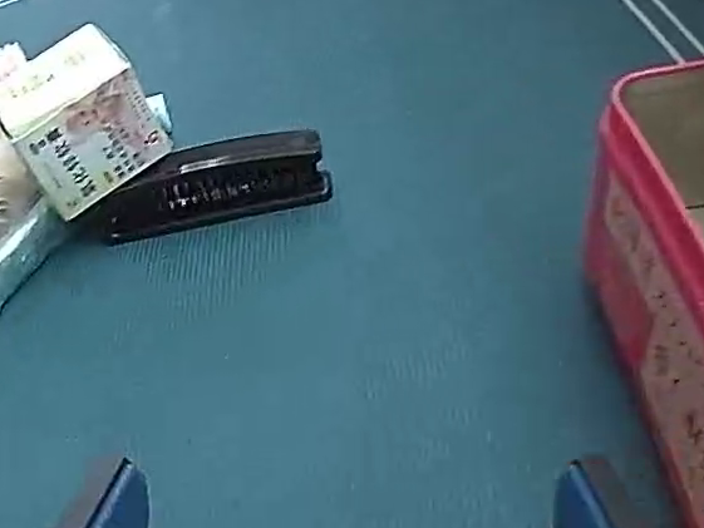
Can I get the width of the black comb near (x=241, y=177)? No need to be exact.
0.03m
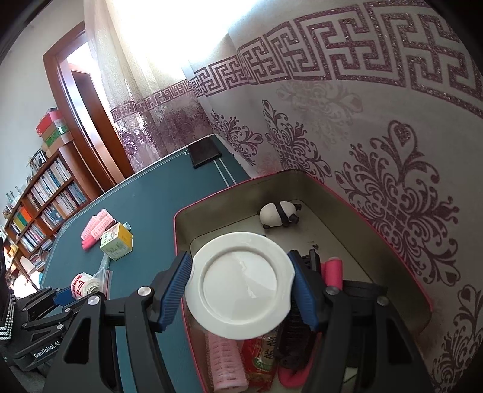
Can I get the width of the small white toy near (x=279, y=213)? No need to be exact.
0.03m
